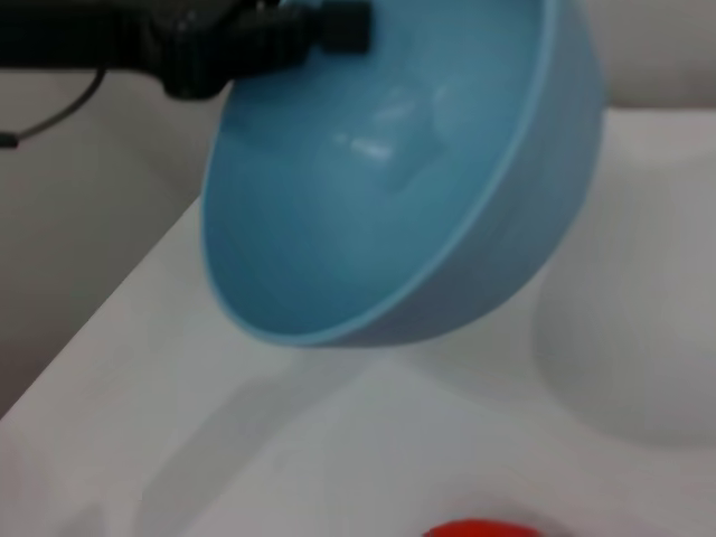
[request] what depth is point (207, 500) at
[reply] I'd say 44 centimetres.
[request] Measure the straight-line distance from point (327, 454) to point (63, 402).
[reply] About 33 centimetres apart.
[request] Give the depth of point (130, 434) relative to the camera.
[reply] Point (130, 434) sits about 53 centimetres away.
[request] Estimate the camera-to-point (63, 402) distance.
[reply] Roughly 62 centimetres from the viewpoint.
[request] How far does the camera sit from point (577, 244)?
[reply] 40 centimetres or so.
